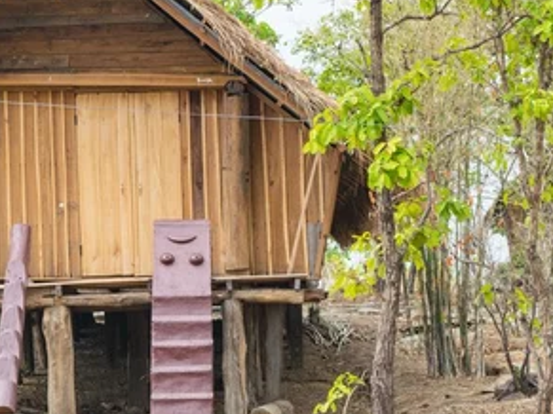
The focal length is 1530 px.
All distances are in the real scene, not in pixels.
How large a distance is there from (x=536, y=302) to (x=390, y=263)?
108 inches

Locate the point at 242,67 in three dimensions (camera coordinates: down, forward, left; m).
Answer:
(-1.46, 15.95, 0.36)

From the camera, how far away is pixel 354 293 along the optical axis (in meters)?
11.9

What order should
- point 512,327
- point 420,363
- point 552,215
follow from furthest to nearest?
1. point 512,327
2. point 420,363
3. point 552,215

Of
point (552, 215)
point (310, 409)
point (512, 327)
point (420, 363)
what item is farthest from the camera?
point (512, 327)

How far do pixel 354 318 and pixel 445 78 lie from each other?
51.9 ft

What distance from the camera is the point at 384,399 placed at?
41.7ft

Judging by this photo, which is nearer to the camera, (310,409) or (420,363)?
(310,409)

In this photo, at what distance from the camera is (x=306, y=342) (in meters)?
25.3

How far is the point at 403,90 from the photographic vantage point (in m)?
11.8

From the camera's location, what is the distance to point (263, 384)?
18338 millimetres

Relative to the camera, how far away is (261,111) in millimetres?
16730

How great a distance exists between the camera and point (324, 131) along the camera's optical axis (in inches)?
464

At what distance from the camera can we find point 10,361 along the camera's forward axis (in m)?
14.6

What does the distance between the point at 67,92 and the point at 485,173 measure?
618 cm

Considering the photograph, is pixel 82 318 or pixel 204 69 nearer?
pixel 204 69

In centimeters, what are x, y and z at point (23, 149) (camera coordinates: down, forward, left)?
(-63, 1643, 273)

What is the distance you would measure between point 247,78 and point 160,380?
11.7 ft

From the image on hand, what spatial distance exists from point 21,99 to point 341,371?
7982 millimetres

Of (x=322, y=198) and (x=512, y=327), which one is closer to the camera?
(x=322, y=198)

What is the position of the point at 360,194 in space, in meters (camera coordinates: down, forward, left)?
(-0.16, 20.09, -1.10)

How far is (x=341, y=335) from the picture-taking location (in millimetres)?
25621

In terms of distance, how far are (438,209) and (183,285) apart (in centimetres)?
408
